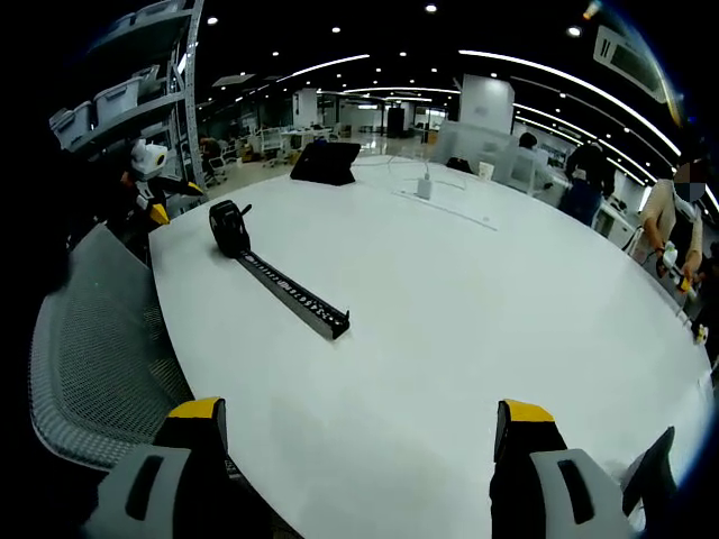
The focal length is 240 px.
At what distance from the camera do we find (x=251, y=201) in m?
0.52

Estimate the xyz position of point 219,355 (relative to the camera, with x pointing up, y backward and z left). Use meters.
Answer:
(-0.073, -0.207, 0.146)

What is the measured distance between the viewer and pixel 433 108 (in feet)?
13.95

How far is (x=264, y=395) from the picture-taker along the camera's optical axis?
181 mm

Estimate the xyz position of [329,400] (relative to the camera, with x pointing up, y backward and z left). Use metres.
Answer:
(-0.097, -0.182, 0.027)

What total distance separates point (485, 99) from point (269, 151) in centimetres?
435.0

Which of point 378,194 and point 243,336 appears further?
point 378,194

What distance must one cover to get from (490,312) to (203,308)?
36.0 centimetres

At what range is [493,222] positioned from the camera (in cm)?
46.5

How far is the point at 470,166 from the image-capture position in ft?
3.36

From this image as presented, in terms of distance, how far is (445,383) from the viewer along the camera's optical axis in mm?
195

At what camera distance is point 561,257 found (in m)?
0.38

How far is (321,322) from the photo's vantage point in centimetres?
24.0

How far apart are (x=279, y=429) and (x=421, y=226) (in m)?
0.39

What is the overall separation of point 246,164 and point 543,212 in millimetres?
4940

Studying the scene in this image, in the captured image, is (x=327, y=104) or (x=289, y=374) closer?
(x=289, y=374)

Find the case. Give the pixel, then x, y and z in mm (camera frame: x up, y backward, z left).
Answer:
(228, 224), at (96, -328, 211)

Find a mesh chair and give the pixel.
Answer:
[108,359]

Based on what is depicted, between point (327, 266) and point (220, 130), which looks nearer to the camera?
point (327, 266)
